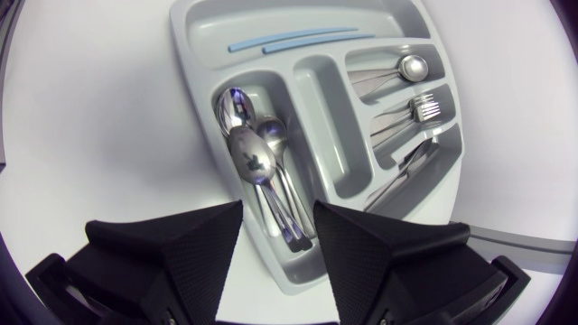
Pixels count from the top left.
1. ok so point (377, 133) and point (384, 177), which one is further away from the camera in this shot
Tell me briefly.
Point (377, 133), I'd say.
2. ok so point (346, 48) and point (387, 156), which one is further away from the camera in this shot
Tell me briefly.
Point (387, 156), I'd say.
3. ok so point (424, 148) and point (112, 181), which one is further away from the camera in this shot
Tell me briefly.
Point (424, 148), I'd say.
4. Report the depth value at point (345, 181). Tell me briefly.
Maybe 19.3 cm.
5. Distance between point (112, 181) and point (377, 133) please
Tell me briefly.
It comes to 28.6 cm.
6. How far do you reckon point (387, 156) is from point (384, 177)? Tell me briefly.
Around 3.9 cm.
